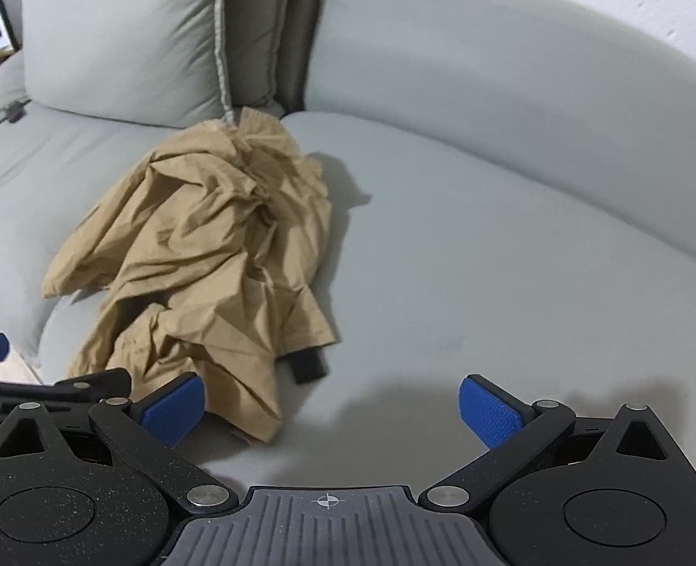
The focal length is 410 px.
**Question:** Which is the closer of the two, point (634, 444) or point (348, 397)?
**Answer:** point (634, 444)

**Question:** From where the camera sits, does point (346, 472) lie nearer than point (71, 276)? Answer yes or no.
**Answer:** yes

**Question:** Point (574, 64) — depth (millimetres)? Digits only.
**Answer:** 406

